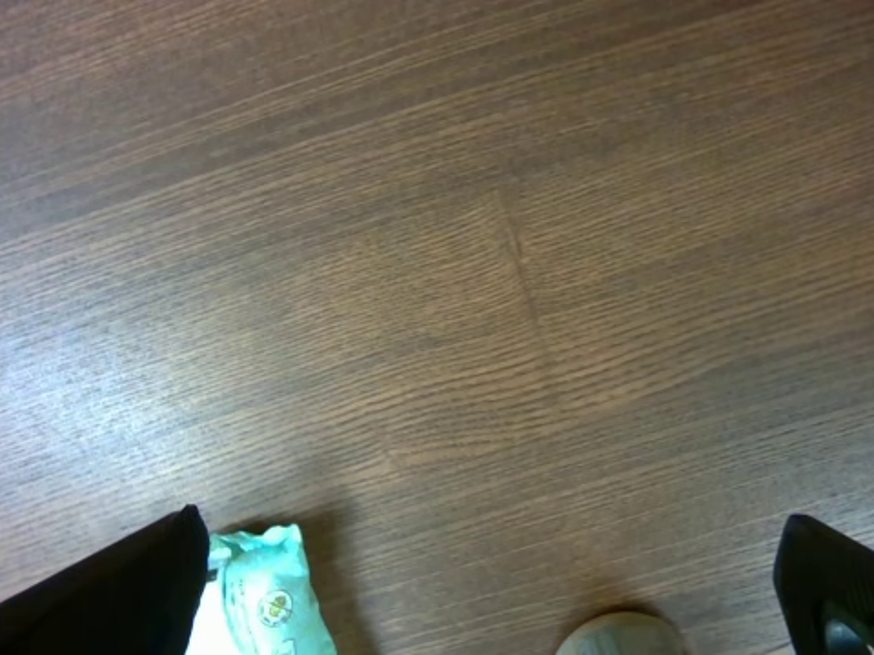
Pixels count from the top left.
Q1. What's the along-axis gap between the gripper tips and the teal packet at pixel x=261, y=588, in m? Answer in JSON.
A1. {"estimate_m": 0.084}

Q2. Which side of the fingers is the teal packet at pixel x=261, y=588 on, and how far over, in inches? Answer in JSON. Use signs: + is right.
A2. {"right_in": -3.3}

